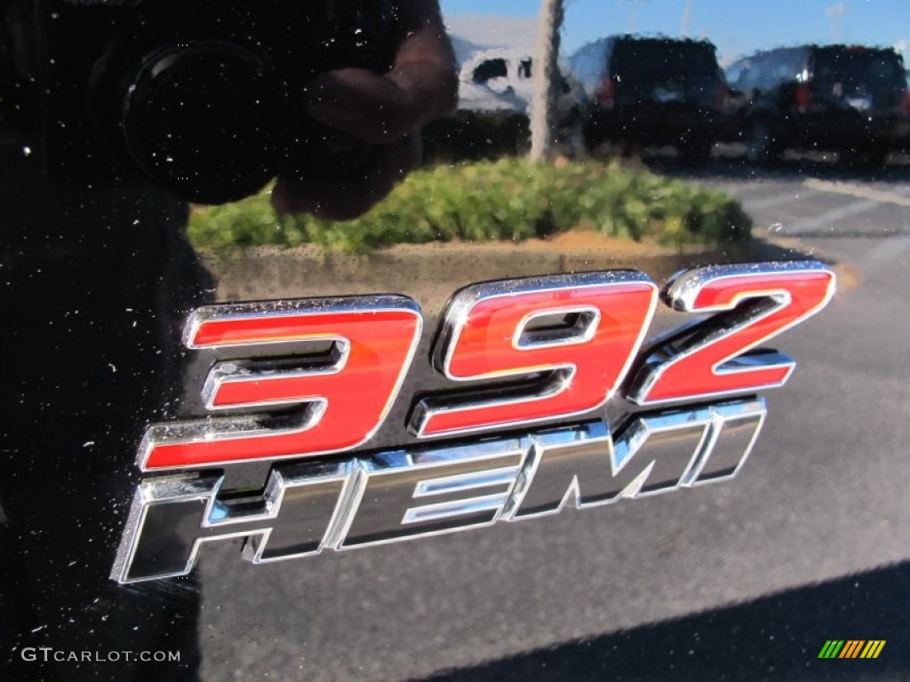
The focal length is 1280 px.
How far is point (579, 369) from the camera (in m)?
0.247
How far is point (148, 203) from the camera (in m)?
0.215
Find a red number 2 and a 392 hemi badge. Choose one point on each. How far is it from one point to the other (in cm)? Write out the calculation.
Red number 2: pixel (730, 330), depth ~ 25.9 cm
392 hemi badge: pixel (499, 392), depth ~ 24.5 cm
Difference in the image plane ~ 4.9 cm
Depth difference = 25.9 - 24.5 = 1.4 cm
Distance = sqrt(difference in the image plane**2 + depth difference**2) = sqrt(4.9**2 + 1.4**2) = 5.1 cm
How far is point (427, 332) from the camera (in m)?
0.235
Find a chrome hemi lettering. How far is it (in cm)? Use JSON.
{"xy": [434, 490], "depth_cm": 24.8}
